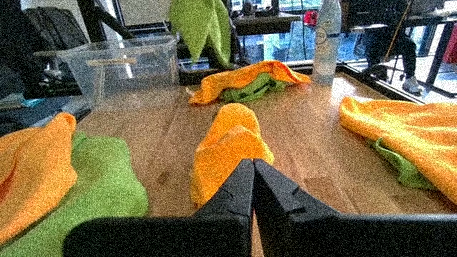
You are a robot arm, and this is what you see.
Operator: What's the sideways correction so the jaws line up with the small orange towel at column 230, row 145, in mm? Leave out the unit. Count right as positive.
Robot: -14
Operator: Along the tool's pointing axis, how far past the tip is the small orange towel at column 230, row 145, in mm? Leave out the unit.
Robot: 174
